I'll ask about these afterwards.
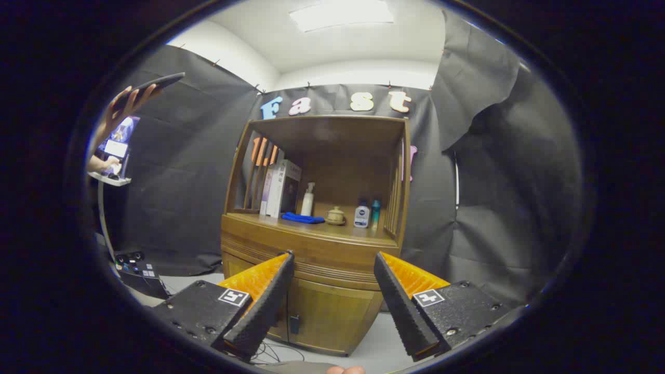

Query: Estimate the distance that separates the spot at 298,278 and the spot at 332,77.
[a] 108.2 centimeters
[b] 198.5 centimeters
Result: [b]
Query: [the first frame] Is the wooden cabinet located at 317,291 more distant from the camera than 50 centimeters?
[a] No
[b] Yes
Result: [a]
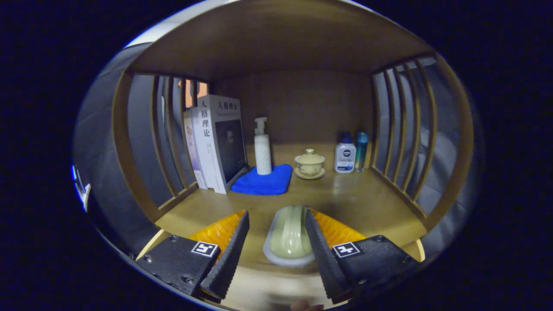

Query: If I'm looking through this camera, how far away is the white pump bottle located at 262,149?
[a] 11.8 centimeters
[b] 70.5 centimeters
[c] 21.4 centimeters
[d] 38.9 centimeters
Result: [d]
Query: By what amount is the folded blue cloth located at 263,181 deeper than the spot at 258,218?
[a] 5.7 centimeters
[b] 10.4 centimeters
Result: [b]
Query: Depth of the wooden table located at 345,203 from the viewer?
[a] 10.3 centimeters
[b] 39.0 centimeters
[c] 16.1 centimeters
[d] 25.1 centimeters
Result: [d]
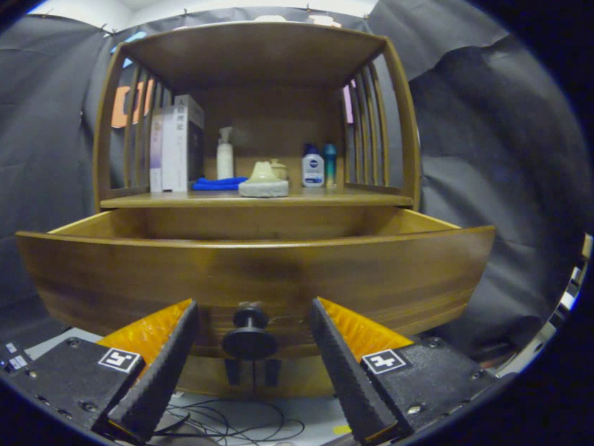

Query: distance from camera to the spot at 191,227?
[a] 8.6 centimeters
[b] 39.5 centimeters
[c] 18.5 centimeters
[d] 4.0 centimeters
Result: [b]
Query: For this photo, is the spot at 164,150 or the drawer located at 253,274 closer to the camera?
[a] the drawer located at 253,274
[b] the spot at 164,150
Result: [a]
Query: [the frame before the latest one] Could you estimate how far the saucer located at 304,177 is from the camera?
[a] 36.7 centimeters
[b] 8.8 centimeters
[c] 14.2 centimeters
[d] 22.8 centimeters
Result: [a]
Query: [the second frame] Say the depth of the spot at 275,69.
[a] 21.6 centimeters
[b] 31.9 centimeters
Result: [b]
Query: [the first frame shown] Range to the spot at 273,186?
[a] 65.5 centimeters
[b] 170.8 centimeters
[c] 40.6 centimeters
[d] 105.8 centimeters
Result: [a]
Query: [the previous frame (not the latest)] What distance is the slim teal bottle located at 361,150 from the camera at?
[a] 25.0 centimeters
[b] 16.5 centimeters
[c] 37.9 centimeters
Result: [c]
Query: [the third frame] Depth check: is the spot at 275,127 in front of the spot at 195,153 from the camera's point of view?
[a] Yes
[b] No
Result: [b]
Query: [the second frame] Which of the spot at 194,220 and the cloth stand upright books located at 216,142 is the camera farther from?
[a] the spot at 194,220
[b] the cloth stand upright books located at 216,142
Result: [b]
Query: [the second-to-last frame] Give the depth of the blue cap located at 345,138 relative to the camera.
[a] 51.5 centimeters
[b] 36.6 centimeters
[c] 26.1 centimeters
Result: [b]
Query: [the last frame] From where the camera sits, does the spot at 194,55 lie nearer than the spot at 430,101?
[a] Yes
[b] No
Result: [a]
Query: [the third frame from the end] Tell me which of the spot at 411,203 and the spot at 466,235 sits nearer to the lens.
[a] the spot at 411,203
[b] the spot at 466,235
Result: [b]
